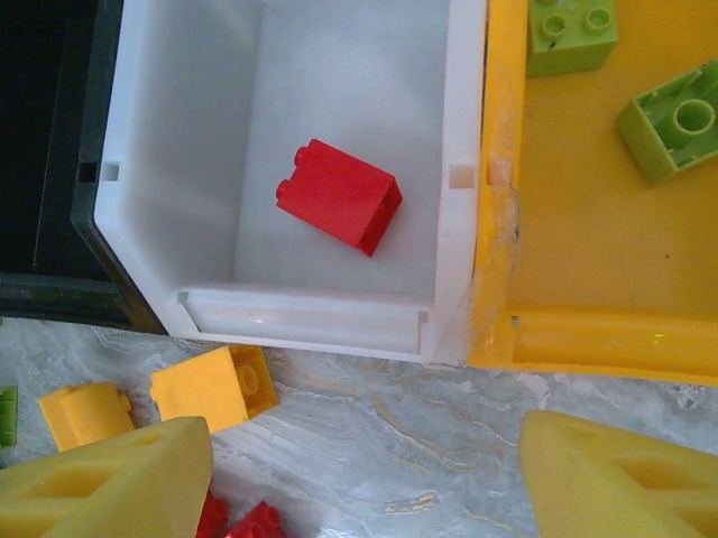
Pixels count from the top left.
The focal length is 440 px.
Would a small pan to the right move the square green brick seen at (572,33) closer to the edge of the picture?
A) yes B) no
B)
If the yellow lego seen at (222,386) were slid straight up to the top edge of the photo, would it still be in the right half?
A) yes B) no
B)
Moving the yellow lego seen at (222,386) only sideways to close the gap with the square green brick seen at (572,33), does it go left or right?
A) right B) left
A)
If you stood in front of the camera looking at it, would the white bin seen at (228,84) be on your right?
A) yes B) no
A)
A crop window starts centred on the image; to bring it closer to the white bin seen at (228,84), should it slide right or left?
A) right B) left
B)
